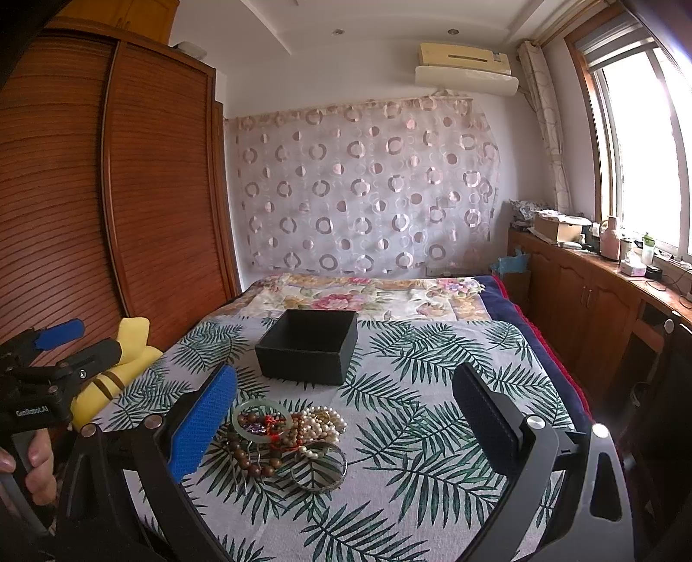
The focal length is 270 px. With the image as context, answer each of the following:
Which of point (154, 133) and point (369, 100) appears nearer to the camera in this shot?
point (154, 133)

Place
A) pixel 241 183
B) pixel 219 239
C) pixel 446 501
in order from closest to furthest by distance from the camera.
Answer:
pixel 446 501
pixel 219 239
pixel 241 183

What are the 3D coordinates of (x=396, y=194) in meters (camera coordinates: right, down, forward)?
(0.418, -0.790, 2.044)

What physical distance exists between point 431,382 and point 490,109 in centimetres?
238.9

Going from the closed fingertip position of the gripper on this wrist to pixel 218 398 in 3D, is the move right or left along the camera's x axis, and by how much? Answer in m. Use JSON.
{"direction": "left", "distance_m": 0.051}

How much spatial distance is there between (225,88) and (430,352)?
9.369 feet

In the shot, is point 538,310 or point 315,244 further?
point 315,244

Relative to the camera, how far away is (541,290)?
146.0 cm

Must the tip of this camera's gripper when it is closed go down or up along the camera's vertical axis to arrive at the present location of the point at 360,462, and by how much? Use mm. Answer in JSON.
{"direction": "down", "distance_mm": 142}

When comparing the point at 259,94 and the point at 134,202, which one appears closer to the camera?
the point at 134,202

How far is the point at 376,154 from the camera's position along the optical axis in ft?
6.39

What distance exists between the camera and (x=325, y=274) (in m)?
2.38

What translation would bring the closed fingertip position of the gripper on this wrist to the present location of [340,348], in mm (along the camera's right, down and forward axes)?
(-7, 39, 216)

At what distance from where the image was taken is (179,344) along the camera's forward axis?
0.48 meters

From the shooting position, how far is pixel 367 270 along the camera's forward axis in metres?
2.31

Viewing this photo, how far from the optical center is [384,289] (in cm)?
146.2

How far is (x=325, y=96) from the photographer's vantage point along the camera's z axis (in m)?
1.83

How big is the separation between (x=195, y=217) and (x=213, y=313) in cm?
49.9

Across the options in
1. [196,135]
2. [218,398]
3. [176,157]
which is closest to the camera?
[218,398]

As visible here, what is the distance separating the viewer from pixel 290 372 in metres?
0.36

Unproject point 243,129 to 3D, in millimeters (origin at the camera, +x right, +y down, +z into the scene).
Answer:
(-934, -1496, 2003)

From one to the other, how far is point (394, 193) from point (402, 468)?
6.867 feet

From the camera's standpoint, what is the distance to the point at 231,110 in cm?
194.6

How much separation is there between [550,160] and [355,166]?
1634 mm

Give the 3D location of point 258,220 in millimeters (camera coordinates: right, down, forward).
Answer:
(-787, -647, 2293)

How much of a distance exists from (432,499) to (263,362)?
0.29 metres

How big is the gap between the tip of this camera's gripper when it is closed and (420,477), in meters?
0.18
